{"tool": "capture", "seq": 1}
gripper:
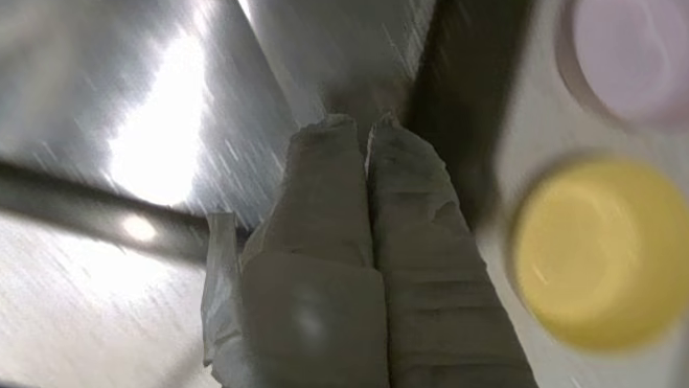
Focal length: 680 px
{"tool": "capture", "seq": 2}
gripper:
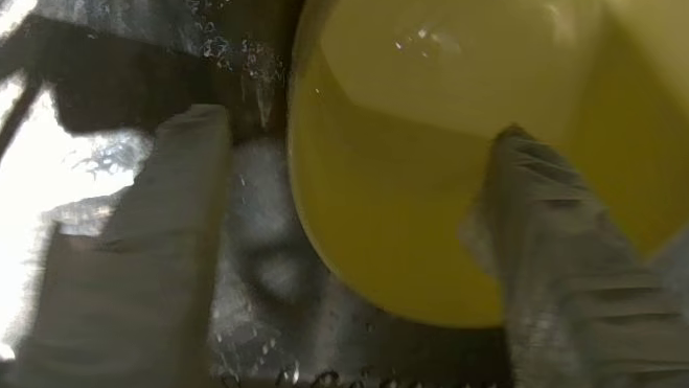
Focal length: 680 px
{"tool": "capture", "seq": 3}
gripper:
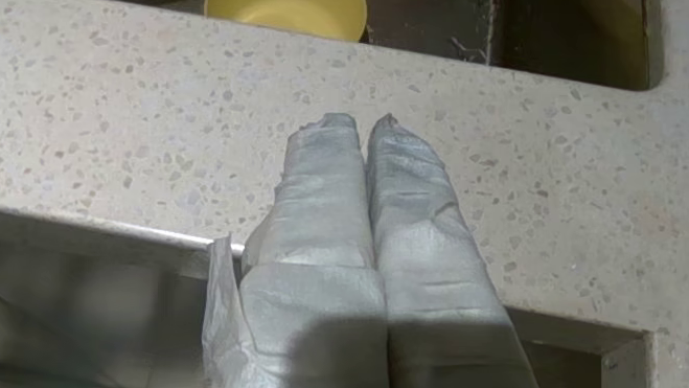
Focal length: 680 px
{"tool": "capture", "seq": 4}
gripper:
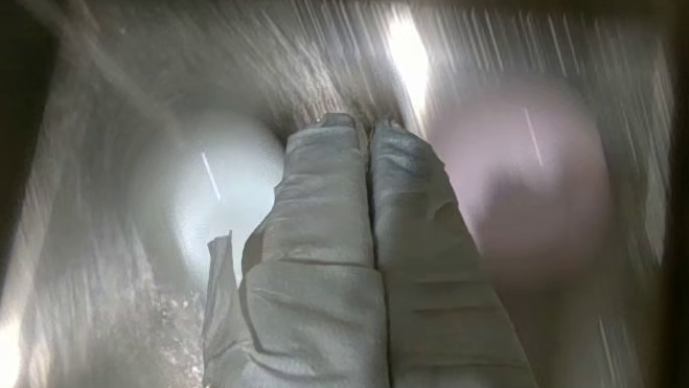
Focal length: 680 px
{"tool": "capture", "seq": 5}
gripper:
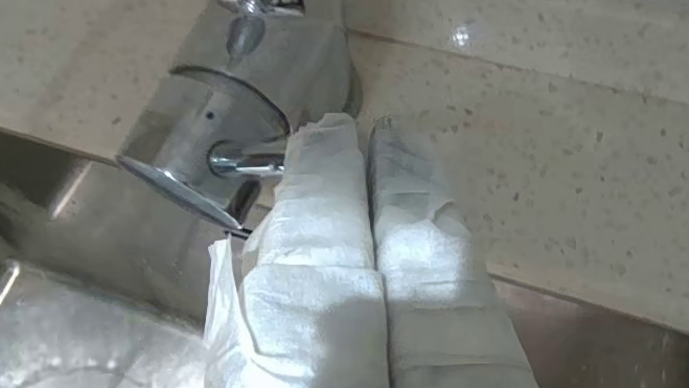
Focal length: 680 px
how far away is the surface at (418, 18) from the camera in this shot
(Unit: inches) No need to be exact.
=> 11
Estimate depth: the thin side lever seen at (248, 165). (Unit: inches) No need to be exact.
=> 8
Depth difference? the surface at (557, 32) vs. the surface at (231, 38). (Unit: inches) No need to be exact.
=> 2
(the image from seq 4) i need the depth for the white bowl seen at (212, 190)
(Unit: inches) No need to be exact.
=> 20
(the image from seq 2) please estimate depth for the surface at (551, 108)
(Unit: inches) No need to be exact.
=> 8
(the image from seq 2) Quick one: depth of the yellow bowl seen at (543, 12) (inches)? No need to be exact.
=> 8
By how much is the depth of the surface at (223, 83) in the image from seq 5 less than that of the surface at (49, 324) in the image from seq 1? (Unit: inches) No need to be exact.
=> 8
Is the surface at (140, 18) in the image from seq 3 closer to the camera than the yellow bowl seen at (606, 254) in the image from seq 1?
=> Yes
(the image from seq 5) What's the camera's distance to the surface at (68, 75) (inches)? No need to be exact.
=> 12
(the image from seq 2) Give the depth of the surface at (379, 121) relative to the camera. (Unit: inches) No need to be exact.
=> 7
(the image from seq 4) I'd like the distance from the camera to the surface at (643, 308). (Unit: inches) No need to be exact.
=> 18
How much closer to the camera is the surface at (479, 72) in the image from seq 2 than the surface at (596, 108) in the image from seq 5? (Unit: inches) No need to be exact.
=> 3
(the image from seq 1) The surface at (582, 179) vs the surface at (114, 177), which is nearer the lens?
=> surface at (582, 179)
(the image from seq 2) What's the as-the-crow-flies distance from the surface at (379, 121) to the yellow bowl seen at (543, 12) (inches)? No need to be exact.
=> 2
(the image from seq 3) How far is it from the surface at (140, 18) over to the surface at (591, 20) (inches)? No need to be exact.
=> 9
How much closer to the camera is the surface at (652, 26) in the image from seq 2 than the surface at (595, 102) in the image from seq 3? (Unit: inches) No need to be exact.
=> 4
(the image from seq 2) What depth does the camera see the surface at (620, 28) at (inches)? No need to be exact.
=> 7
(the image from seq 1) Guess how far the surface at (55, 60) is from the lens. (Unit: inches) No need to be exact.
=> 24
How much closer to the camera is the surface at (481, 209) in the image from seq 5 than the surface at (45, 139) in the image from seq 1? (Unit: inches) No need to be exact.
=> 13
